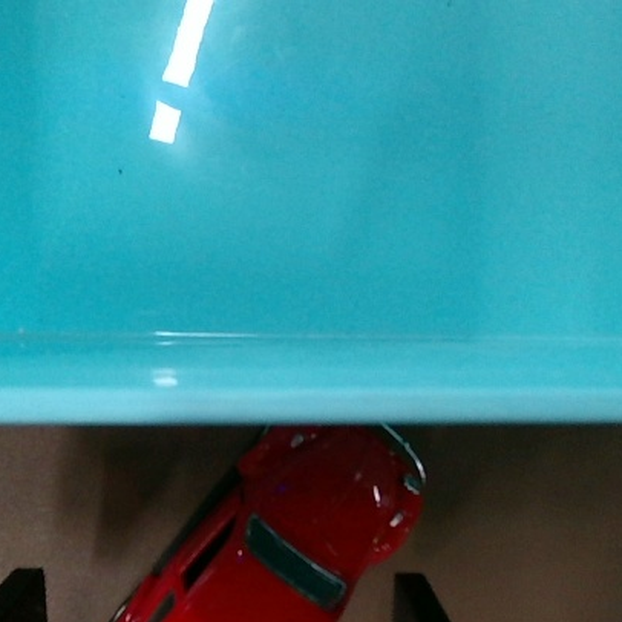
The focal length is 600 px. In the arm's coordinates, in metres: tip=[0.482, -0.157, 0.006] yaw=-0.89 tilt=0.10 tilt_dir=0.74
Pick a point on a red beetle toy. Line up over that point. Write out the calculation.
Red beetle toy: at (268, 590)
Spot straight below the gripper: (225, 585)
Gap right in the picture ≈ 0.012 m
Gap up in the picture ≈ 0.004 m
Picture right, in the arm's axes = (cos(yaw), sin(yaw)) = (cos(-0.89), sin(-0.89)) = (0.629, -0.777)
Picture up, in the arm's axes = (-sin(yaw), cos(yaw)) = (0.777, 0.629)
Move = gap right · picture right + gap up · picture up = 0.012 · (0.629, -0.777) + 0.004 · (0.777, 0.629) = (0.011, -0.007) m
Goal = tip + move = (0.482, -0.157) + (0.011, -0.007) = (0.493, -0.164) m
Length of the move = √(0.011² + (-0.007)²) = 0.013 m
Lined up already (within 0.02 m)? 0.013 < 0.02, so yes
